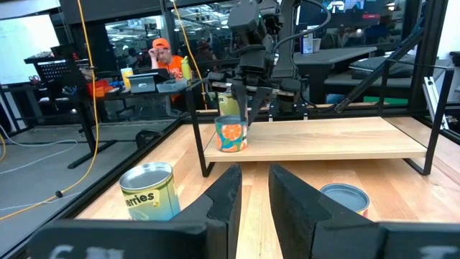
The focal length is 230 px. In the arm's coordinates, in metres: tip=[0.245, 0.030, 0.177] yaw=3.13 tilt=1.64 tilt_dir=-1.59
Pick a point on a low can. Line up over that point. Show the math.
Low can: pixel (147, 180)
Where the gripper would land: below the picture
Error right in the picture ≈ -0.129 m
Error up in the picture ≈ 0.178 m
Picture right, in the arm's axes = (cos(yaw), sin(yaw)) = (cos(3.13), sin(3.13)) = (-1.000, 0.012)
Picture up, in the arm's axes = (-sin(yaw), cos(yaw)) = (-0.012, -1.000)
Move = error right × picture right + error up × picture up = -0.129 × (-1.000, 0.012) + 0.178 × (-0.012, -1.000) = (0.127, -0.180) m
New position = tip + move = (0.245, 0.030) + (0.127, -0.180) = (0.372, -0.150) m
Distance to move = √(0.127² + (-0.180)²) = 0.220 m
Already lined up (within 0.02 m)? 0.220 ≥ 0.02, so no
